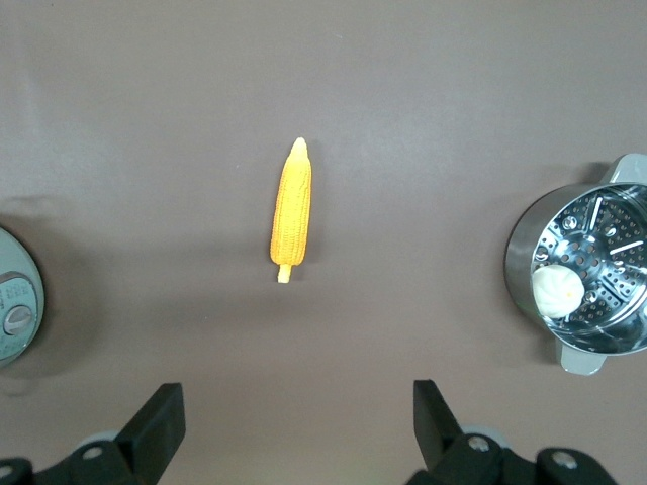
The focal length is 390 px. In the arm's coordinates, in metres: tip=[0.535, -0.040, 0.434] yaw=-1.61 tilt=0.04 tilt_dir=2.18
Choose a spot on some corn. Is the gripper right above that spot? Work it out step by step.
Corn: at (290, 216)
Spot straight below the gripper: (324, 244)
Gap right in the image ~ -0.045 m
Gap up in the image ~ 0.045 m
Image right, in the arm's axes = (cos(yaw), sin(yaw)) = (cos(-1.61), sin(-1.61)) = (-0.039, -0.999)
Image up, in the arm's axes = (-sin(yaw), cos(yaw)) = (0.999, -0.039)
Move = gap right * image right + gap up * image up = -0.045 * (-0.039, -0.999) + 0.045 * (0.999, -0.039) = (0.047, 0.043) m
Target = tip + move = (0.535, -0.040) + (0.047, 0.043) = (0.582, 0.003) m
Length of the move = sqrt(0.047**2 + 0.043**2) = 0.064 m
Lined up (within 0.02 m)? 0.064 >= 0.02, so no
